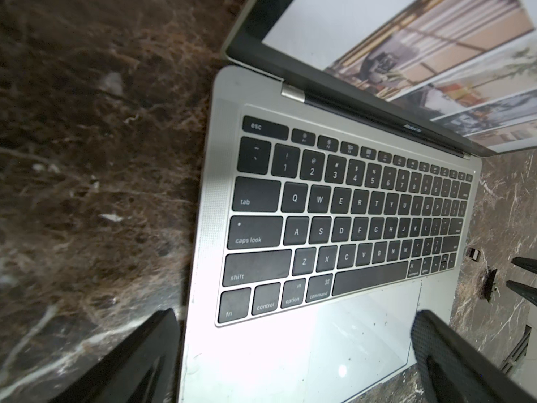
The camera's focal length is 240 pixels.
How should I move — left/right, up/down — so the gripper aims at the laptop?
Lining the jaws up with the laptop requires a translation of 4.9 centimetres to the right and 8.0 centimetres up.
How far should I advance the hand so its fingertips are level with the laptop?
The approach depth from the fingertips to the laptop is about 6.5 centimetres.
